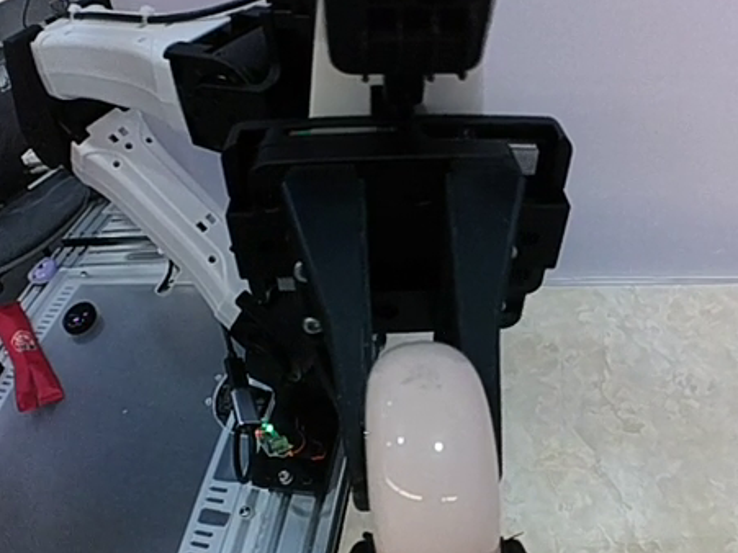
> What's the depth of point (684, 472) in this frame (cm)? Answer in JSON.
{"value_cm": 38.3}
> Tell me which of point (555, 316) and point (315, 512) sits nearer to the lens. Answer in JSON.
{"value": "point (315, 512)"}
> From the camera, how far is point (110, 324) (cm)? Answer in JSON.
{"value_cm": 66.5}
